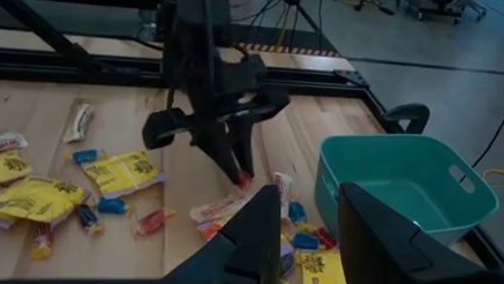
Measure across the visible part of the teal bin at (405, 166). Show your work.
Actual span ~ 21.9 cm
Edges: (316, 181), (494, 194)
Span in pixels = sqrt((494 - 316)**2 + (194 - 181)**2) = 178 px
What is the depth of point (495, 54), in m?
3.863
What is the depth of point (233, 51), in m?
0.838
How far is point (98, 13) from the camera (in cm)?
90.2
